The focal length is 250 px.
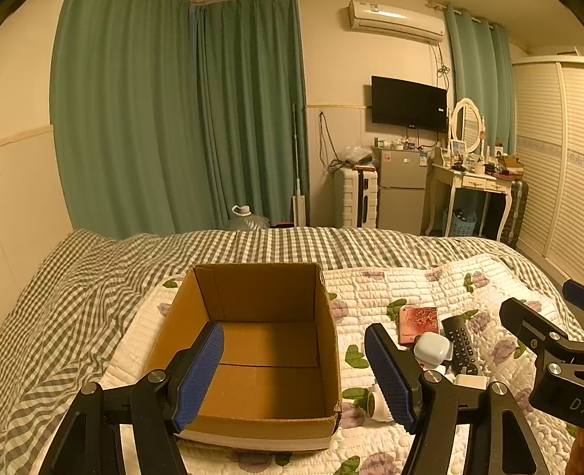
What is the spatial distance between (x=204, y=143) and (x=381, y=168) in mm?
1503

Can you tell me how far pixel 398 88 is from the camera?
172.2cm

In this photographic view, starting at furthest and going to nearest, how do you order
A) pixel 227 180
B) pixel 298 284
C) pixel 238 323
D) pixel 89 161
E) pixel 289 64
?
pixel 227 180 > pixel 289 64 > pixel 89 161 > pixel 238 323 > pixel 298 284

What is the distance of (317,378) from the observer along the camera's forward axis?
0.288 metres

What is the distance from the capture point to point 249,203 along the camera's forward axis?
7.635 ft

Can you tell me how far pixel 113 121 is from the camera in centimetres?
92.2

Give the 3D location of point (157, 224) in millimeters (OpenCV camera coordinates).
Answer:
(-800, -95, 1347)

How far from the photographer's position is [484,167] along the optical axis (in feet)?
5.471

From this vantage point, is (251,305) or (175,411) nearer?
(175,411)

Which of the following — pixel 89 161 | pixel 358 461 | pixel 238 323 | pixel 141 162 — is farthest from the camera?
pixel 141 162

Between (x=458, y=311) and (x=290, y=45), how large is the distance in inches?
90.35

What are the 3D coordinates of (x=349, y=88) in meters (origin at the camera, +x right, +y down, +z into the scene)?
(0.479, -1.279, 1.840)

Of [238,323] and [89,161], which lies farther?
[89,161]

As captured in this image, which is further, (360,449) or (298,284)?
(298,284)

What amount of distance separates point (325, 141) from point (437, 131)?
3.394 ft

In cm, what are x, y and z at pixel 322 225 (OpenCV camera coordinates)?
(28.7, -11.2, 235.4)

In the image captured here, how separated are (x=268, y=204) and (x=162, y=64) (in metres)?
1.538

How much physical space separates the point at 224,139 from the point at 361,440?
7.544ft

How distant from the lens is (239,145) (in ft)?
6.961

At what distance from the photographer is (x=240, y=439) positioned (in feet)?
0.547

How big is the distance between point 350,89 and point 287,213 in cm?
128.8

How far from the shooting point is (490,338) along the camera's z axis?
29.1 centimetres

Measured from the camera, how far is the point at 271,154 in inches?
84.45
